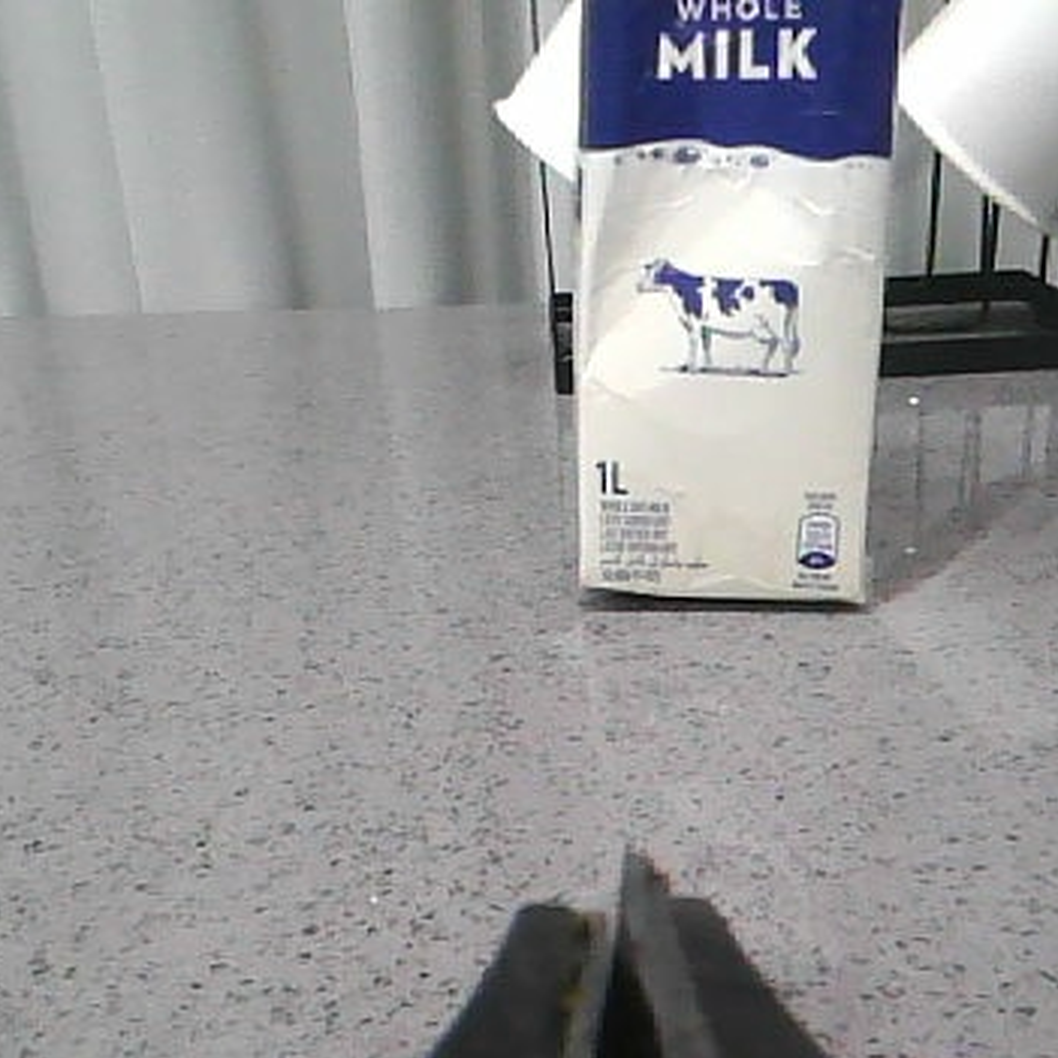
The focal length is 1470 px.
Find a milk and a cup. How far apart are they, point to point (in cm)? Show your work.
Milk: at (736, 134), depth ≈ 33.2 cm
Cup: at (1032, 91), depth ≈ 51.8 cm
Difference in the image plane ≈ 14.3 cm
Depth difference = 51.8 - 33.2 = 18.6 cm
Straight-line distance = sqrt(difference in the image plane^2 + depth difference^2) = sqrt(14.3^2 + 18.6^2) = 23.5 cm
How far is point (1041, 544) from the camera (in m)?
0.418
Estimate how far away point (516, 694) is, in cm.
34.4
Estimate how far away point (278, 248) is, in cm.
75.3
